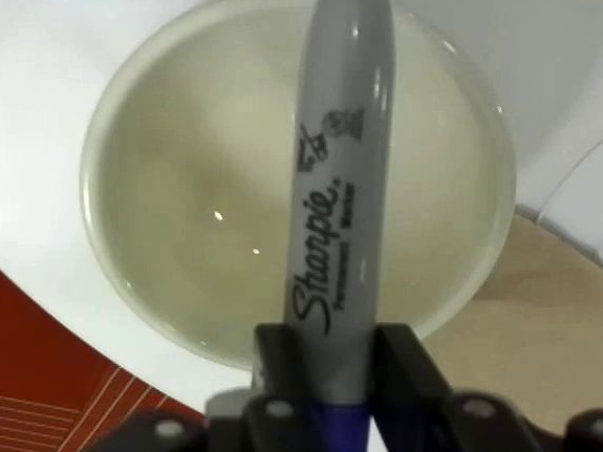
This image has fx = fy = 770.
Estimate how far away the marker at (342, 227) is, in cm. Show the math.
Physical size ≈ 1.9 cm
Opposite edges: (290, 224), (382, 230)
Size in pixels = √((382 - 290)² + (230 - 224)²) = 92 px
Distance from the camera = focal length · physical size / size in pixels = 770 · 1.9 / 92 = 15.9 cm
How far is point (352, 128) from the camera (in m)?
0.153
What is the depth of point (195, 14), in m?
0.204
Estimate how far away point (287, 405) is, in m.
0.128
